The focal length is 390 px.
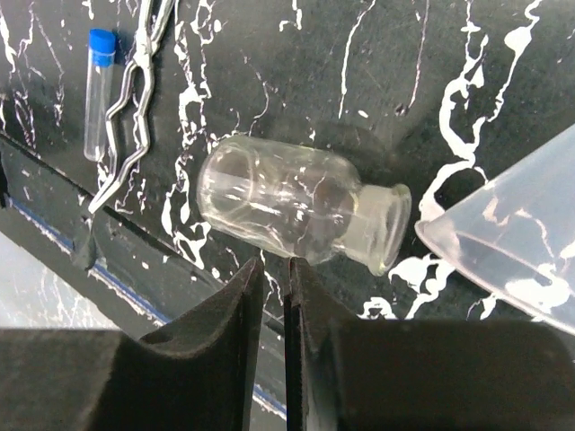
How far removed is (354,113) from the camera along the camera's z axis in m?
0.16

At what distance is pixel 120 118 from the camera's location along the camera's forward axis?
238mm

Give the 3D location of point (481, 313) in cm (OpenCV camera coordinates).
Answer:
(8.2, 4.2, 16.3)

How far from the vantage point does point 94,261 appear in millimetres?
330

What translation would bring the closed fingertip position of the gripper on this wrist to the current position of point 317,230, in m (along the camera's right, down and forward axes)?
(0.018, -0.013, 0.006)

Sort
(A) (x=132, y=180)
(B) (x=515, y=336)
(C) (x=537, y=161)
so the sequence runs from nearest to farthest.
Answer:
(B) (x=515, y=336) → (C) (x=537, y=161) → (A) (x=132, y=180)

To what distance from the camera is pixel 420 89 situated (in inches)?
5.57

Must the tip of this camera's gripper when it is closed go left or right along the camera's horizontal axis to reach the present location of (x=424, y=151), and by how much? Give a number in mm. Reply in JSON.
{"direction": "right", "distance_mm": 59}

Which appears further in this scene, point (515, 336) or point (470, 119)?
point (470, 119)

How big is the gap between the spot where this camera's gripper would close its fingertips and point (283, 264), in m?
0.06

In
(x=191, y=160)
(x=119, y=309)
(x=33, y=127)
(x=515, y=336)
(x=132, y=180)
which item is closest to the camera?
(x=515, y=336)

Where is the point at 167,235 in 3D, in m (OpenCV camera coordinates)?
(-0.080, 0.014, 0.260)

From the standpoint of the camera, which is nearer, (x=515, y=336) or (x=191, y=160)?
(x=515, y=336)

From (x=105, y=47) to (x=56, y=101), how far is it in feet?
0.28

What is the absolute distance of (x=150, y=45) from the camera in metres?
0.20

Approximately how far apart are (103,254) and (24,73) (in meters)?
0.14

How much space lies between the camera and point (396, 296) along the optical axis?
0.598ft

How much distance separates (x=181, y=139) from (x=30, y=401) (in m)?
0.20

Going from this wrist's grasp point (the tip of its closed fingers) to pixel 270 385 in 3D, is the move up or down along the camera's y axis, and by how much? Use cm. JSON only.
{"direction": "down", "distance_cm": 10.0}

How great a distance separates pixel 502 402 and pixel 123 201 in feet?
0.91

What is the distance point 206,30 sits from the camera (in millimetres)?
182

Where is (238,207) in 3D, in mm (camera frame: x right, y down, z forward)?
(-21, -3, 166)

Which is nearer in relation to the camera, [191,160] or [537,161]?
[537,161]

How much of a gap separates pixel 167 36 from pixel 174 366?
0.19 meters

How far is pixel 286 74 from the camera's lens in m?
0.17

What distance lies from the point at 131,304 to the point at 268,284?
0.15 m

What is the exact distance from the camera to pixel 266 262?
220 mm
